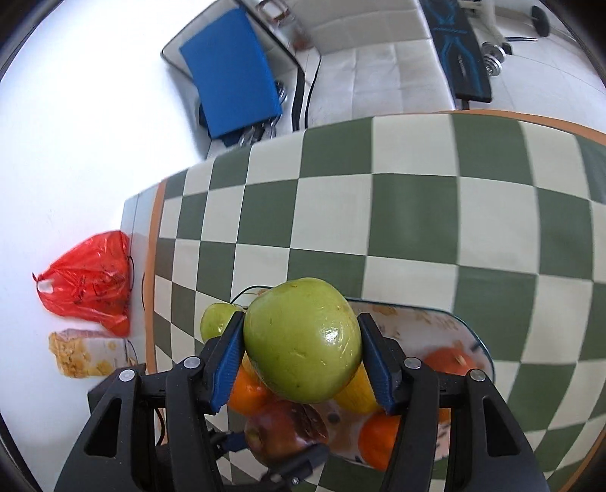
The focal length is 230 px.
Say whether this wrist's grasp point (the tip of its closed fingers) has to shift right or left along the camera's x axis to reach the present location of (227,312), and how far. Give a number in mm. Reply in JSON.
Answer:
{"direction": "left", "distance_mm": 68}

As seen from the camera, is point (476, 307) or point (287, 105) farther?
point (287, 105)

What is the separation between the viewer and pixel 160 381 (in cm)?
6.1

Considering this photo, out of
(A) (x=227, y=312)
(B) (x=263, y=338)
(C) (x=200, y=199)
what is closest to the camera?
(B) (x=263, y=338)

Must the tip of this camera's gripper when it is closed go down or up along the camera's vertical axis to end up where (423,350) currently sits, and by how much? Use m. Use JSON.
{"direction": "down", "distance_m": 0.036}

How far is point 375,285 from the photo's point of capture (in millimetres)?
189

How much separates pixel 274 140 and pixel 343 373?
263 millimetres

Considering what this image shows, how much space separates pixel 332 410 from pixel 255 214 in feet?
0.745

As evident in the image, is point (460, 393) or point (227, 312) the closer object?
point (460, 393)

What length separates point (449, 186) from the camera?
6.27 inches

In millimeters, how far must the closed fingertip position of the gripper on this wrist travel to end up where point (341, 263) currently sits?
90

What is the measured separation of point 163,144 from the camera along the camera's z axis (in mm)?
679

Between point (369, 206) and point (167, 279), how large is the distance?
0.351 meters

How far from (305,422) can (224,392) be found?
0.296 ft

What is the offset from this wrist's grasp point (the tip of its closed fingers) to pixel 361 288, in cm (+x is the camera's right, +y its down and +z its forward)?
(5.0, -0.9, 6.6)

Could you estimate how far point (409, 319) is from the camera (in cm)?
15.2

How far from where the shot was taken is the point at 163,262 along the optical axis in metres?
0.380

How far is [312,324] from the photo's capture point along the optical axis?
0.266 ft

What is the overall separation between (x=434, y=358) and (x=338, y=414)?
0.116 metres

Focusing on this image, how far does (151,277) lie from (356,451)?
0.457 m

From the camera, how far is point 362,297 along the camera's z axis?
194 millimetres

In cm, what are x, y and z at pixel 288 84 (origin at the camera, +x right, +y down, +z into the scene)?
(-4.2, -59.9, 64.9)

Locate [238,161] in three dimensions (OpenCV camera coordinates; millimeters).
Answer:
(-85, -129, 289)

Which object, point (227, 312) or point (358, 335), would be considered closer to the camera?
point (358, 335)

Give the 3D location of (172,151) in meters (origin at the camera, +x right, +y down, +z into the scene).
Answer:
(-0.484, -0.400, 0.721)

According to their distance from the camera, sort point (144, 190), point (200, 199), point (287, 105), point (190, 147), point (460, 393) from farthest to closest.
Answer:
point (190, 147), point (287, 105), point (144, 190), point (200, 199), point (460, 393)

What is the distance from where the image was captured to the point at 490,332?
0.436ft
